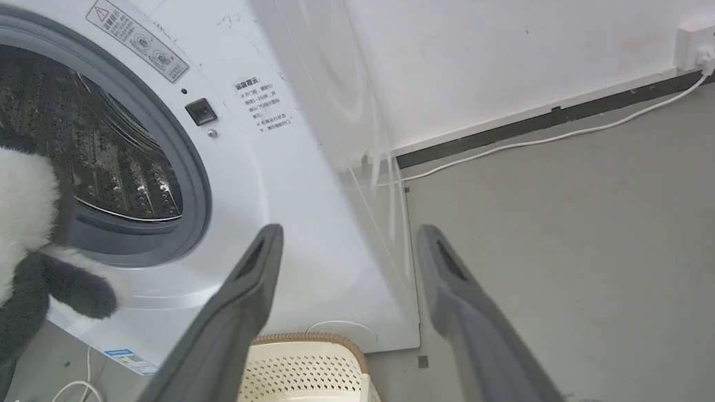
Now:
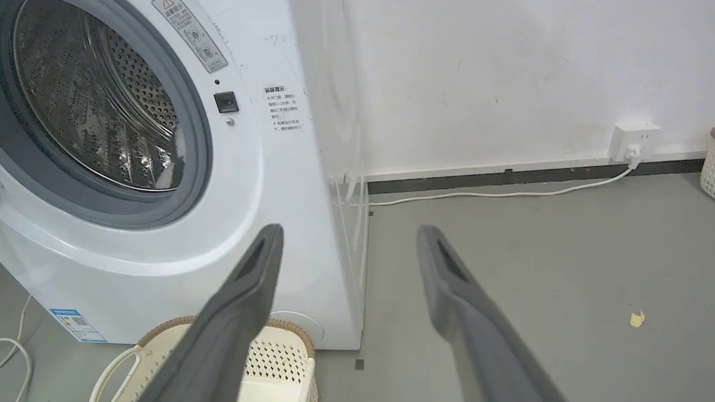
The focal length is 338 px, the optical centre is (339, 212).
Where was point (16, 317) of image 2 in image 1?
[84, 360]
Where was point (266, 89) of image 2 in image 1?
[237, 86]
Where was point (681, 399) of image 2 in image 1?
out of view
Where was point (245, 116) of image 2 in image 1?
[225, 123]
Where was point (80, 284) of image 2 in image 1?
[122, 326]
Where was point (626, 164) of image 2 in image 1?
[699, 71]
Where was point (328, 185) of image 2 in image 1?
[339, 177]
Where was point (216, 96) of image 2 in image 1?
[188, 108]
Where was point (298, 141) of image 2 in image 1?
[291, 138]
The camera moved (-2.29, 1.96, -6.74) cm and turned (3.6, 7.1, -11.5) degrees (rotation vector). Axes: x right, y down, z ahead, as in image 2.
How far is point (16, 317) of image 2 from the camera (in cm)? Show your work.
Same point in image 1: (84, 360)
Lens distortion: too large to triangulate
Estimated depth ≈ 83.1 cm
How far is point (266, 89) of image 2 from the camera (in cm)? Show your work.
Same point in image 1: (237, 86)
Lens distortion: small
Without the rotation = (237, 86) rotated by (-3.6, -7.1, 11.5) degrees = (219, 83)
Disparity in x = 219 − 266 = -47 px
Pixels from centre = 219 − 339 = -120 px
Depth = (focal length × move right − pixels from centre × move ahead) ÷ disparity = (338 × (-2.29) − (-120) × (-6.74)) ÷ (-47) = (-774.02 − 808.8) ÷ (-47) = -1582.82 ÷ (-47) = 33.7 cm
